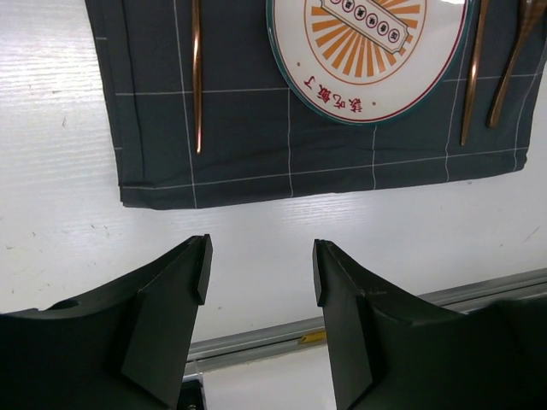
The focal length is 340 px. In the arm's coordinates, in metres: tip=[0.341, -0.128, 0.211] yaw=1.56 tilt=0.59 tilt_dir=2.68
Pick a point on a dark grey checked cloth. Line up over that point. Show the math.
Dark grey checked cloth: at (270, 149)
Going straight down, the gripper lands at: (213, 156)
Error right in the picture ≈ 0.058 m
Error up in the picture ≈ 0.005 m
Picture right, in the arm's axes = (cos(yaw), sin(yaw)) = (cos(1.56), sin(1.56)) = (0.011, 1.000)
Picture up, in the arm's axes = (-sin(yaw), cos(yaw)) = (-1.000, 0.011)
Move = error right × picture right + error up × picture up = 0.058 × (0.011, 1.000) + 0.005 × (-1.000, 0.011) = (-0.004, 0.058) m
Goal = tip + move = (0.341, -0.128) + (-0.004, 0.058) = (0.337, -0.070) m
Distance to move = √((-0.004)² + 0.058²) = 0.058 m
Lined up to begin with (within 0.02 m)? 0.058 ≥ 0.02, so no
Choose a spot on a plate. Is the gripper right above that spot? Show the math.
Plate: at (361, 60)
Going straight down, the gripper lands at: (213, 156)
Error right in the picture ≈ 0.148 m
Error up in the picture ≈ 0.089 m
Picture right, in the arm's axes = (cos(yaw), sin(yaw)) = (cos(1.56), sin(1.56)) = (0.011, 1.000)
Picture up, in the arm's axes = (-sin(yaw), cos(yaw)) = (-1.000, 0.011)
Move = error right × picture right + error up × picture up = 0.148 × (0.011, 1.000) + 0.089 × (-1.000, 0.011) = (-0.087, 0.149) m
Goal = tip + move = (0.341, -0.128) + (-0.087, 0.149) = (0.254, 0.021) m
Distance to move = √((-0.087)² + 0.149²) = 0.173 m
Lined up (within 0.02 m)? 0.173 ≥ 0.02, so no
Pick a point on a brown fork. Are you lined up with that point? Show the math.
Brown fork: at (526, 20)
Going straight down, the gripper lands at: (213, 156)
Error right in the picture ≈ 0.334 m
Error up in the picture ≈ 0.130 m
Picture right, in the arm's axes = (cos(yaw), sin(yaw)) = (cos(1.56), sin(1.56)) = (0.011, 1.000)
Picture up, in the arm's axes = (-sin(yaw), cos(yaw)) = (-1.000, 0.011)
Move = error right × picture right + error up × picture up = 0.334 × (0.011, 1.000) + 0.130 × (-1.000, 0.011) = (-0.126, 0.335) m
Goal = tip + move = (0.341, -0.128) + (-0.126, 0.335) = (0.215, 0.207) m
Distance to move = √((-0.126)² + 0.335²) = 0.358 m
Lined up (within 0.02 m)? 0.358 ≥ 0.02, so no
